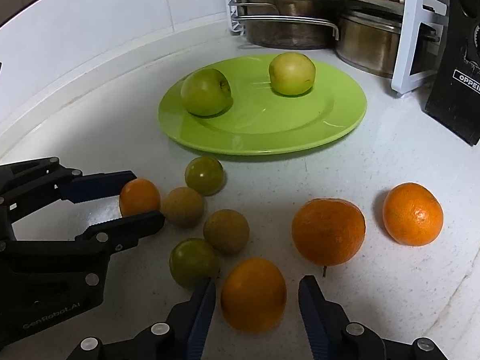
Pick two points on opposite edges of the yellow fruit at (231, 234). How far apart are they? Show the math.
Real size ≈ 2.7 cm
Endpoints: (211, 215), (244, 246)
Apparent size = √((244 - 211)² + (246 - 215)²) = 45 px
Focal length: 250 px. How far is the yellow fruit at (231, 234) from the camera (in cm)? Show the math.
Depth = focal length · real size / apparent size = 250 · 2.7 / 45 = 15.0 cm
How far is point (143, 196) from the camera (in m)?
0.155
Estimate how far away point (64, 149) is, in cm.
25.2
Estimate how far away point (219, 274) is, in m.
0.145
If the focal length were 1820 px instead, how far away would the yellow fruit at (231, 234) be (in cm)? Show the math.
Depth = focal length · real size / apparent size = 1820 · 2.7 / 45 = 109.2 cm
